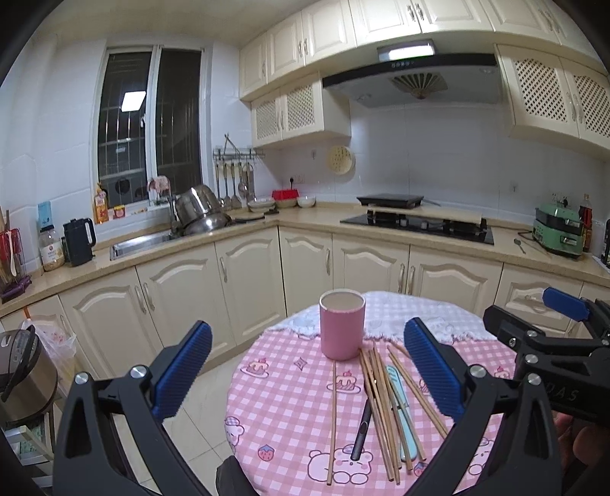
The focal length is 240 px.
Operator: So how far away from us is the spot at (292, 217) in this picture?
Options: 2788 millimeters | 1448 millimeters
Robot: 1448 millimeters
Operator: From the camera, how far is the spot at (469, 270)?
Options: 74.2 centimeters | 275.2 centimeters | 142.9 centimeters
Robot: 74.2 centimeters
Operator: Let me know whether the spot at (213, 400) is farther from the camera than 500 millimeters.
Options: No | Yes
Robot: Yes
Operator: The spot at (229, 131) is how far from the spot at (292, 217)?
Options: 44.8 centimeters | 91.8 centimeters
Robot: 91.8 centimeters
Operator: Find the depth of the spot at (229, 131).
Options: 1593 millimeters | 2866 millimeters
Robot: 1593 millimeters
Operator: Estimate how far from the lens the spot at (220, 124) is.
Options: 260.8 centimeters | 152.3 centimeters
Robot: 152.3 centimeters
